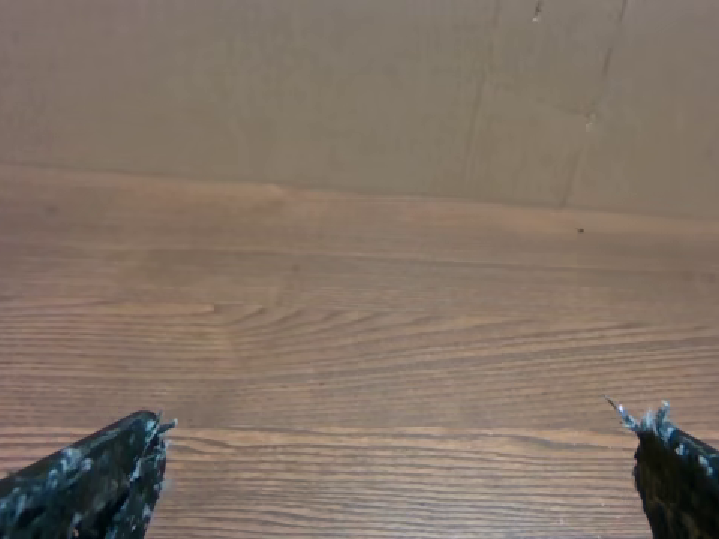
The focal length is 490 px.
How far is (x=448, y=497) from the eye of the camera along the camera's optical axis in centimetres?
26.8

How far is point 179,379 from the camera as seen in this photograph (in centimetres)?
33.3

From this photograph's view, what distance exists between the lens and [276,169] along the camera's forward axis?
23.95 inches

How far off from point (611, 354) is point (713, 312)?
0.155 metres

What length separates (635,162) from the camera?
604mm

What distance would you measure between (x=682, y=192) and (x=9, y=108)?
0.831 metres

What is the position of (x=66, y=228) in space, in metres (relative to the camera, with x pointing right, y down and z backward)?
(-0.277, -0.039, -0.489)

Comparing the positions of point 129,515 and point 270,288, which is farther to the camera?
point 270,288

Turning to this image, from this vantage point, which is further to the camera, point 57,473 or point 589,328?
point 589,328

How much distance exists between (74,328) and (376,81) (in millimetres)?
389

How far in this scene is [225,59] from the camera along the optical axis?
1.788 ft

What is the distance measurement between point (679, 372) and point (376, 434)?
0.837 feet

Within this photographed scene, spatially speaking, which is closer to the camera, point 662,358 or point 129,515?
point 129,515

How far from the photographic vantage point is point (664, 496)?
8.1 centimetres

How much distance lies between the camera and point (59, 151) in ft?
1.961

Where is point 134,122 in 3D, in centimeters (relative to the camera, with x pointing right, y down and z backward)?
(-25.5, -16.8, -57.9)

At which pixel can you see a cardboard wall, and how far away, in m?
[406,90], 0.561 m

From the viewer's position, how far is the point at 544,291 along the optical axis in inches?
17.86
